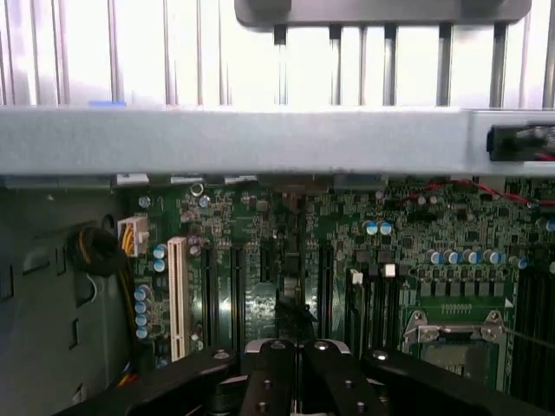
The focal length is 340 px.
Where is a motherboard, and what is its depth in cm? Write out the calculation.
Location: (411, 264)
Endpoints: (135, 279), (522, 285)
Span in pixels = sqrt((522 - 135)^2 + (285 - 279)^2) = 387 px
True span: about 27.6 cm
Depth = focal length * true span / span in pixels = 340 * 27.6 / 387 = 24.2 cm
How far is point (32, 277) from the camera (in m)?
0.153
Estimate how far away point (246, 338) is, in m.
0.245
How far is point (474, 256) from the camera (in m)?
0.232
